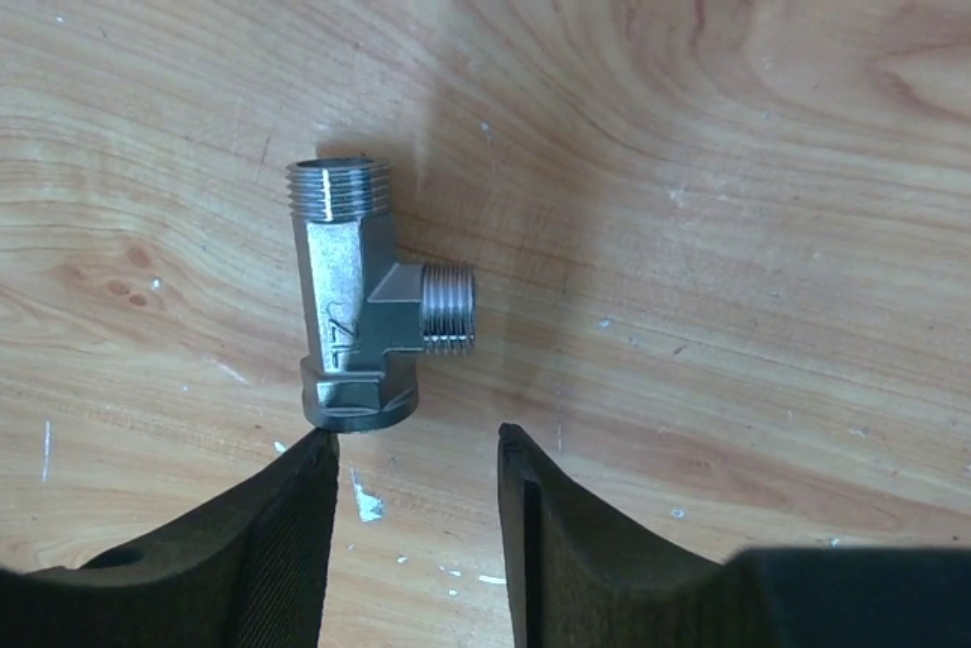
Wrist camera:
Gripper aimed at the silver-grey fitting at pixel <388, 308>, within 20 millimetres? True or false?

false

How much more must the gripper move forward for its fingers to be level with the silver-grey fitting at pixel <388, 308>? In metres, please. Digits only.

0.007

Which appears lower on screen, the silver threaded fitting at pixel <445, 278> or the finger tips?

the finger tips

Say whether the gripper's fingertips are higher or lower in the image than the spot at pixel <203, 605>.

higher

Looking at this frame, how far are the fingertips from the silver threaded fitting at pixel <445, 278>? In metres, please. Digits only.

0.042

